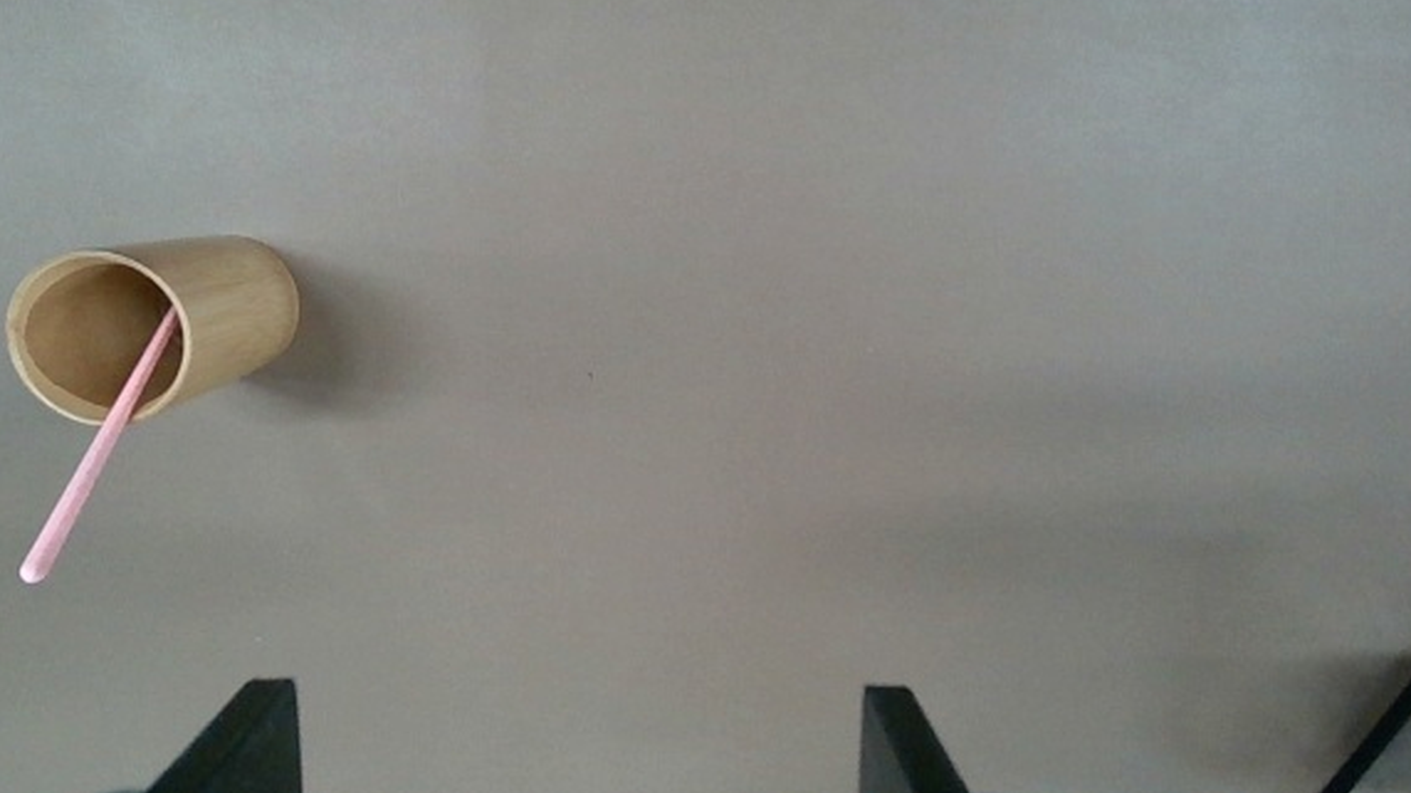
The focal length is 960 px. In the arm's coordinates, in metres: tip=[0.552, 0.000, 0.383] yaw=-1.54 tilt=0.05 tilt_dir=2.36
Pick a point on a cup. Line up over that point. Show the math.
Cup: pixel (85, 312)
Going straight down, the gripper lands at: (650, 365)
Offset right in the picture ≈ -0.273 m
Offset up in the picture ≈ 0.042 m
Picture right, in the arm's axes = (cos(yaw), sin(yaw)) = (cos(-1.54), sin(-1.54)) = (0.031, -1.000)
Picture up, in the arm's axes = (-sin(yaw), cos(yaw)) = (1.000, 0.031)
Move = offset right · picture right + offset up · picture up = -0.273 · (0.031, -1.000) + 0.042 · (1.000, 0.031) = (0.034, 0.274) m
Goal = tip + move = (0.552, 0.000) + (0.034, 0.274) = (0.586, 0.274) m
Length of the move = √(0.034² + 0.274²) = 0.276 m
Lined up to begin with (within 0.02 m)? 0.276 ≥ 0.02, so no
